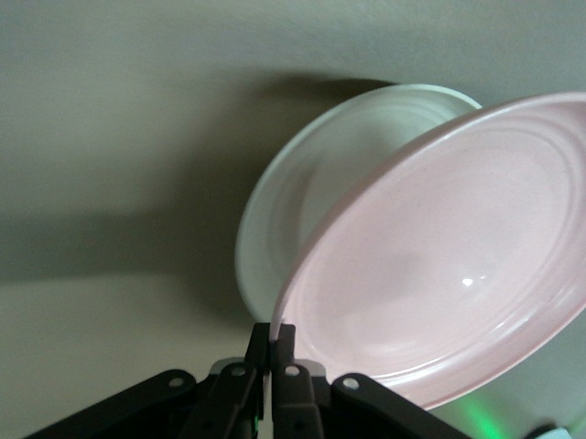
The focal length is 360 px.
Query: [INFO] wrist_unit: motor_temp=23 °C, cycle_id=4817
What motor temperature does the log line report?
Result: The log line reports a motor temperature of 23 °C.
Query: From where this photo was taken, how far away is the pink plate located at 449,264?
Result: 0.177 m
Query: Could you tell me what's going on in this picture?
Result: A black gripper is at the rim of a tilted pink plate, with a whitish plate partly hidden behind it on a plain pale surface.
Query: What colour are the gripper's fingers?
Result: The gripper's fingers are black.
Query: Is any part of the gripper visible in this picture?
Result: Yes, its dark jaws can be seen at the bottom of the picture.
